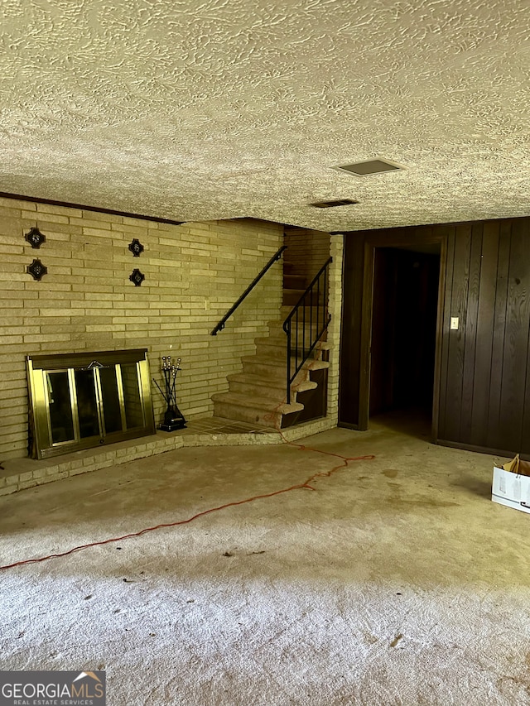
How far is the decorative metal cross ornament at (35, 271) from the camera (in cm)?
455.9
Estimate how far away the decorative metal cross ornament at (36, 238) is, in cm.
452.3
